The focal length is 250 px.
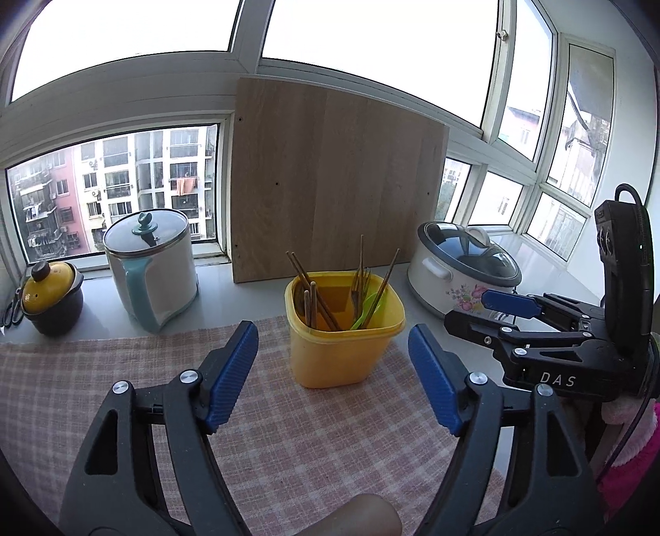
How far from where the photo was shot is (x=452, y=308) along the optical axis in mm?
472

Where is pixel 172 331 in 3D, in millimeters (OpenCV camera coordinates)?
(-274, 123, 364)

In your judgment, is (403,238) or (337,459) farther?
(403,238)

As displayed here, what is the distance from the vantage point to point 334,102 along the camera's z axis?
1.437 ft

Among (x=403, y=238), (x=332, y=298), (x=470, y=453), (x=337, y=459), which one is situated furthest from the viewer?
(x=403, y=238)

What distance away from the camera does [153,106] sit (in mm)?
309

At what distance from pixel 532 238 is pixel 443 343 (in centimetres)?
138.2

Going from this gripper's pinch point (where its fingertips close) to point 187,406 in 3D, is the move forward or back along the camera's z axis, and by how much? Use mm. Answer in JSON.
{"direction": "back", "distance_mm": 70}

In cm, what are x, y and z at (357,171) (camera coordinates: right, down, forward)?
(5.6, -19.3, 52.6)

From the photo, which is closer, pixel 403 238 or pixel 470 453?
pixel 470 453

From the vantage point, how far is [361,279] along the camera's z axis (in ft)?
1.169

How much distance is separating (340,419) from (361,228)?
420 mm

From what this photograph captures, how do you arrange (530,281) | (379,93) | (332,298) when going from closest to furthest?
(332,298) → (379,93) → (530,281)

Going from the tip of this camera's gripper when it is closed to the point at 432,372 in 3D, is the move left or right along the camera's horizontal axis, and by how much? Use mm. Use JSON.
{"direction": "right", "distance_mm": 40}

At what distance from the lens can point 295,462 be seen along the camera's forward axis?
0.780 ft

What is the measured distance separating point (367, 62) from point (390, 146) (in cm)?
25.4

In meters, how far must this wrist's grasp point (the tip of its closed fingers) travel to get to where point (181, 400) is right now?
0.084

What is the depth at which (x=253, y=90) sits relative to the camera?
365 millimetres

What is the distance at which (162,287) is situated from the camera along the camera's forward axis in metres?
0.339

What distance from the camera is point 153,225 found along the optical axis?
35.5 centimetres

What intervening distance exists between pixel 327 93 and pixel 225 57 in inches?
8.55

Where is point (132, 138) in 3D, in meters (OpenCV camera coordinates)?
(-0.416, -0.255, 0.363)

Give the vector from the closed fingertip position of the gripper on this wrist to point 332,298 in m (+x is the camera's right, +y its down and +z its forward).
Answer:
(0.003, 0.022, 0.245)

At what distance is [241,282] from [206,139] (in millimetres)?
323

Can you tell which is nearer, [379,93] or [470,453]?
[470,453]

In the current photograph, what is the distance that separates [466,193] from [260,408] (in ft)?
3.339

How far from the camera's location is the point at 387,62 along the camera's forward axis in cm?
52.2
